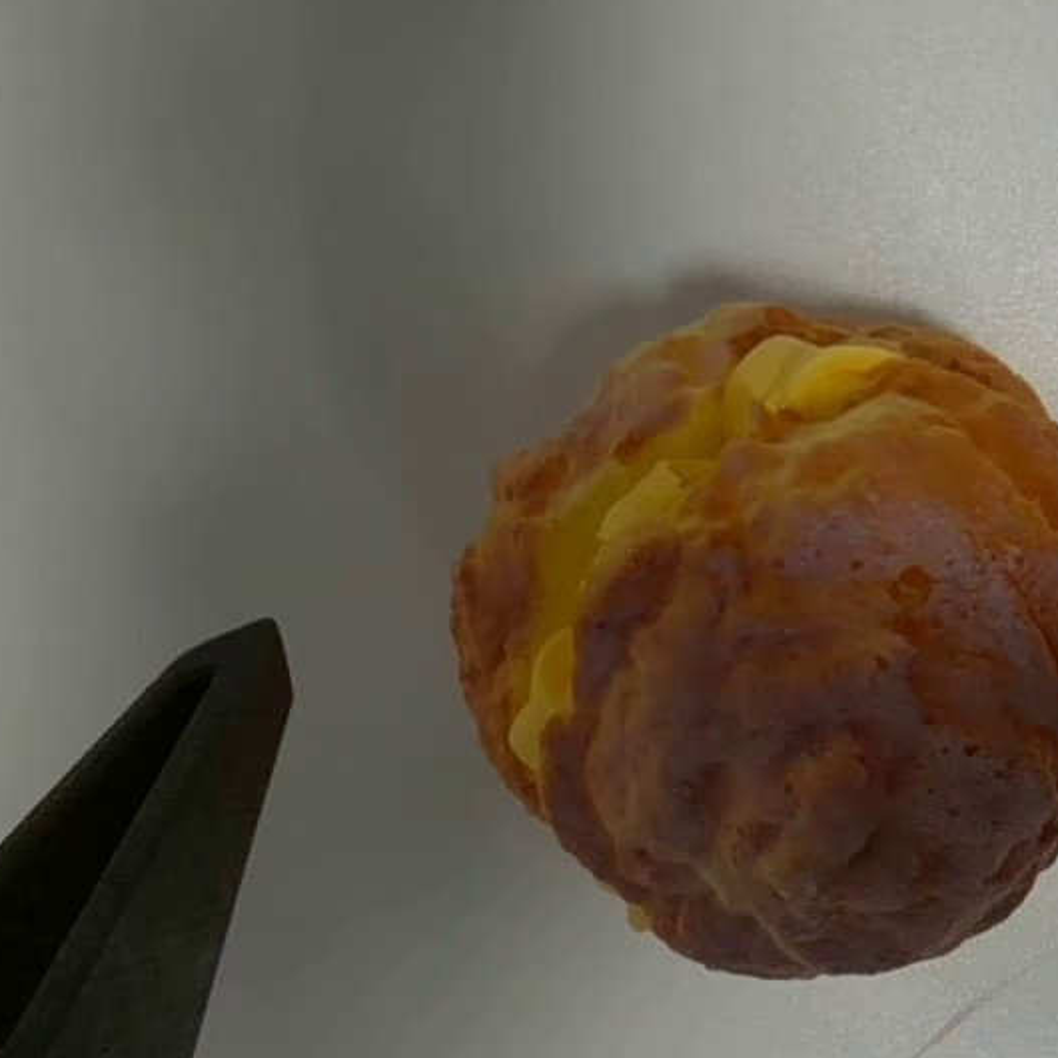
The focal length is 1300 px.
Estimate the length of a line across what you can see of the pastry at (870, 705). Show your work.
Actual size ~ 6.8 cm
Endpoints: (597, 390), (1030, 889)
Size in the image = sqrt((1030 - 597)**2 + (889 - 390)**2) = 661 px
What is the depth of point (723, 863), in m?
0.124
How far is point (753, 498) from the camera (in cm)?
12.0
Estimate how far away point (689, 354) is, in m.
0.135
